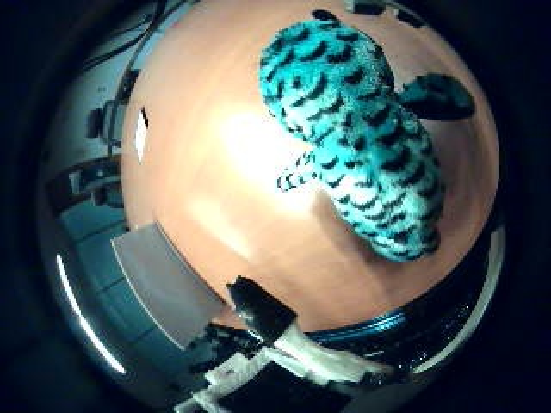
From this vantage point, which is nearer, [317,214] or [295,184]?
[295,184]

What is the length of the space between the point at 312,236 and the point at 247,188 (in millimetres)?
88

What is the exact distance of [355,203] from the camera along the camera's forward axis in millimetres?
53

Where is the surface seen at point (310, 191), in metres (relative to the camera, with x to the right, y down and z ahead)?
(0.034, -0.010, 0.116)

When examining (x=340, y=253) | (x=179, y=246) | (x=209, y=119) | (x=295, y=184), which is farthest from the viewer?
(x=179, y=246)

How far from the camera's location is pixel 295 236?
0.441 feet

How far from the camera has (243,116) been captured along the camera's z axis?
0.122m

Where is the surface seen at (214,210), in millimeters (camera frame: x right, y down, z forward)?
(-86, 12, 177)

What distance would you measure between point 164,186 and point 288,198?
0.288 meters

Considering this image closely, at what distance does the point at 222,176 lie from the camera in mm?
154

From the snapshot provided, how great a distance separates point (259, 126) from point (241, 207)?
0.093 m

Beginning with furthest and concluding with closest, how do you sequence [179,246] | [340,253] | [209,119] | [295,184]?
1. [179,246]
2. [209,119]
3. [340,253]
4. [295,184]

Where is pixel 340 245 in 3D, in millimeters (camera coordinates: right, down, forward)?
(66, 43, 116)

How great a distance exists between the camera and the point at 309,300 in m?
0.152

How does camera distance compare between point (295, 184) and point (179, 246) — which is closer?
point (295, 184)

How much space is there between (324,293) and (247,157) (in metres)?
0.191

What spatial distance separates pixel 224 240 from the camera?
186 mm

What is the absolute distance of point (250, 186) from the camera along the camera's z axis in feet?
0.462

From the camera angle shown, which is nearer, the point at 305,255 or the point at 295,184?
the point at 295,184

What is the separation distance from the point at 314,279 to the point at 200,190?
0.200m

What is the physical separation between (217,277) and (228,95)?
317 millimetres

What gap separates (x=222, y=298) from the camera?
26.5cm

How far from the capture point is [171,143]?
190 mm
